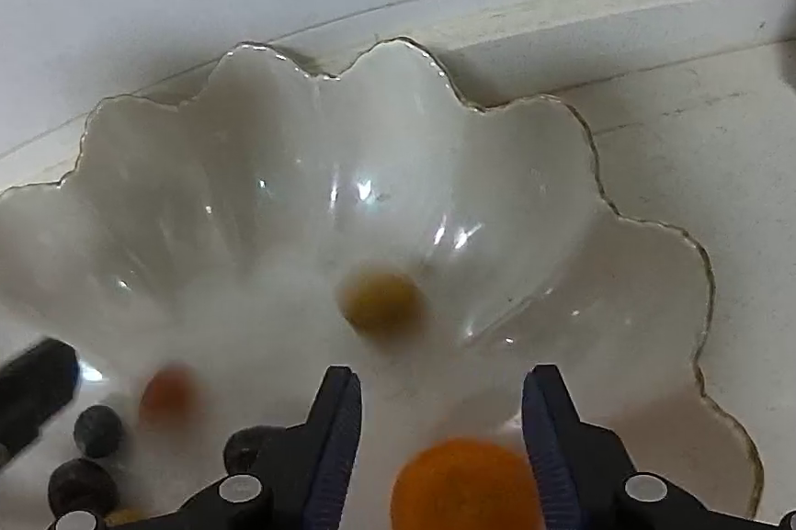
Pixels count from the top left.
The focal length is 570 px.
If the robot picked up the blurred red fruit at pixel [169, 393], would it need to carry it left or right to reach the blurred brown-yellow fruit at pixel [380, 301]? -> Right
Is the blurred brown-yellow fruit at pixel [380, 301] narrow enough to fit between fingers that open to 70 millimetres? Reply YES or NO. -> YES
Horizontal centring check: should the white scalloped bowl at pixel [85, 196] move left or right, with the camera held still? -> Right
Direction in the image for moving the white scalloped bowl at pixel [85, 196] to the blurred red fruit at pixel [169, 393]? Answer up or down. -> Down
